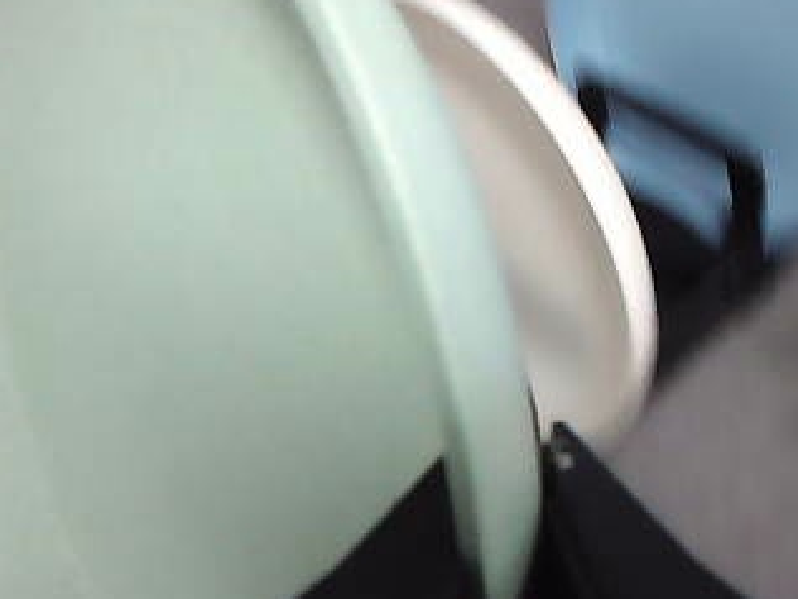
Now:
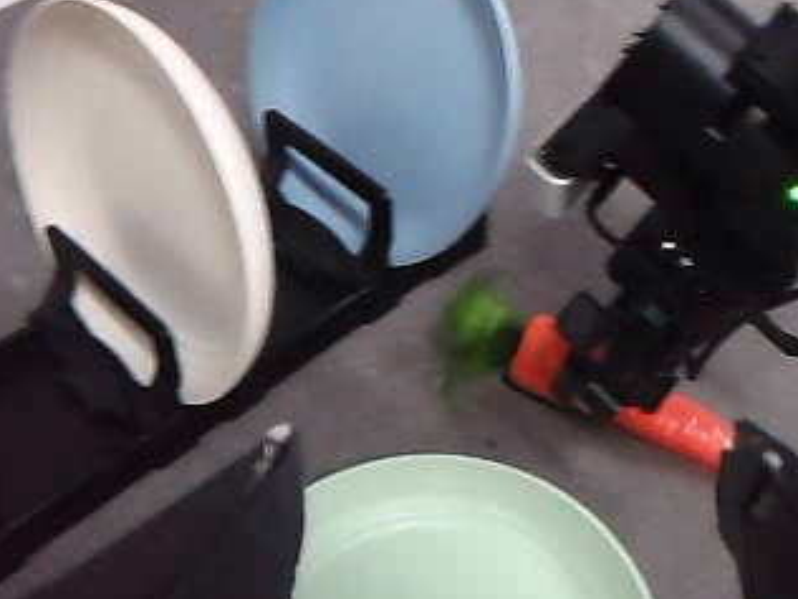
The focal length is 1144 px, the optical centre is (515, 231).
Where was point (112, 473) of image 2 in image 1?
hidden
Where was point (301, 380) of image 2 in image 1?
[666, 409]
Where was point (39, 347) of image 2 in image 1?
hidden
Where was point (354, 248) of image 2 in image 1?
[712, 234]
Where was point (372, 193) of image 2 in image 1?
[739, 165]
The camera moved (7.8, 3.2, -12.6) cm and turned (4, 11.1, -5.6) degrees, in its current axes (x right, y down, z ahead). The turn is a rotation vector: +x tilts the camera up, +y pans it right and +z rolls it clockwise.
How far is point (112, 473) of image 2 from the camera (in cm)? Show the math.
Same point in image 1: hidden, so can't triangulate
Depth ≈ 55.6 cm
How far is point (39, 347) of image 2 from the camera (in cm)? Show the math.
Same point in image 1: hidden, so can't triangulate
Depth ≈ 61.4 cm
